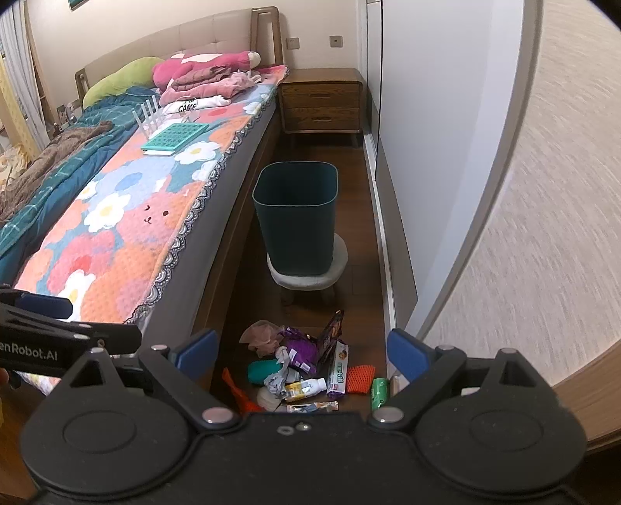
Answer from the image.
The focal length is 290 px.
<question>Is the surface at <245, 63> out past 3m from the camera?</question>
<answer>no</answer>
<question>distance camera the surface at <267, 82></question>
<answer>1.38m.</answer>
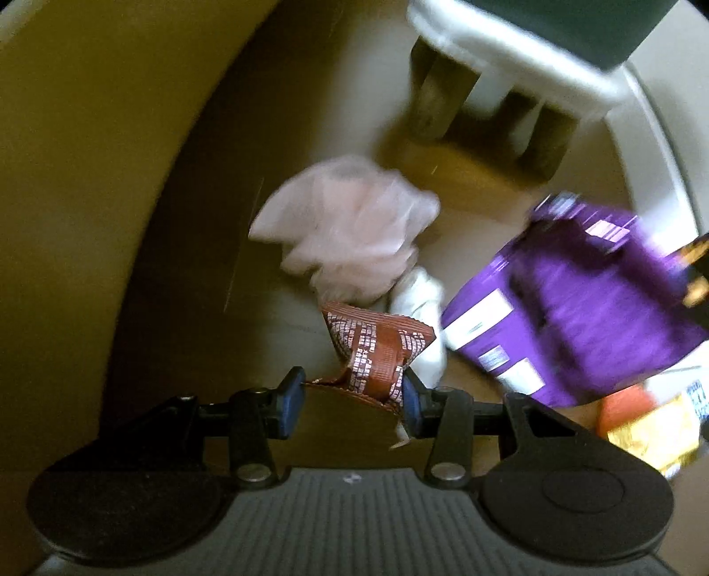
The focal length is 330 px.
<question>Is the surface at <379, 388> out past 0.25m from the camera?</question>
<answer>no</answer>
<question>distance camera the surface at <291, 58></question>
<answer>0.33m.</answer>
